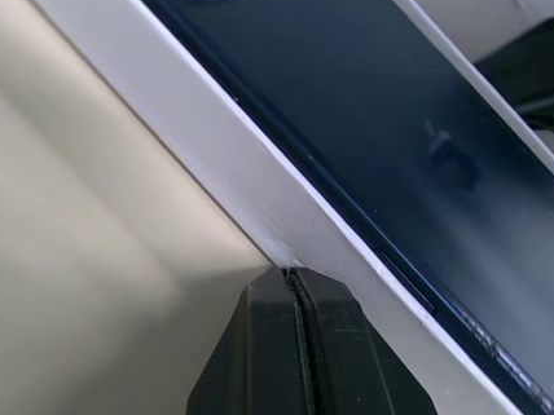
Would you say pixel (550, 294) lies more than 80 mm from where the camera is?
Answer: Yep
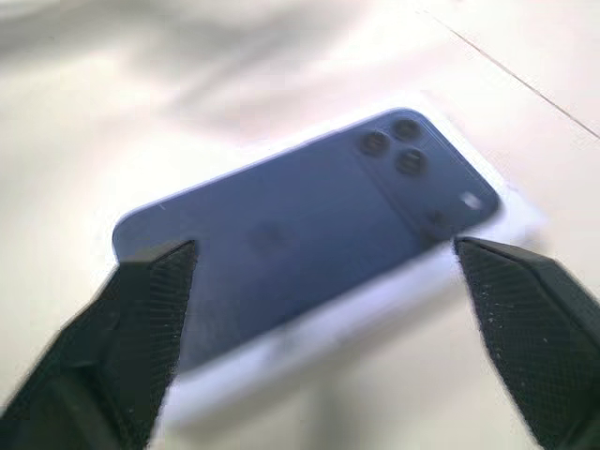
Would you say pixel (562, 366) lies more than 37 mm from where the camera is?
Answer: Yep
